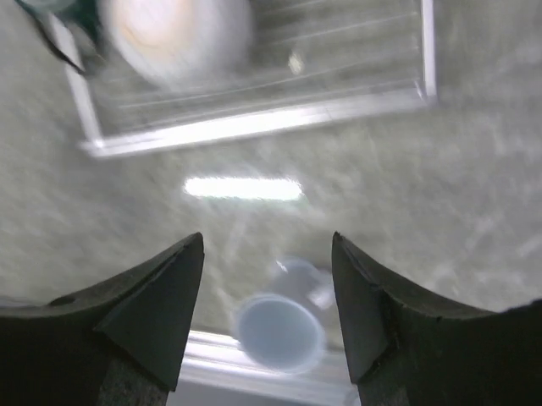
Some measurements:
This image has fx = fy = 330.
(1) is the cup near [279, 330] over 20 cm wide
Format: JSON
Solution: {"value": false}
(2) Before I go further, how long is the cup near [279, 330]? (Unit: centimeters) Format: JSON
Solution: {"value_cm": 11.7}
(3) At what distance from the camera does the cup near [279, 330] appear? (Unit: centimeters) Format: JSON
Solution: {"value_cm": 31.9}
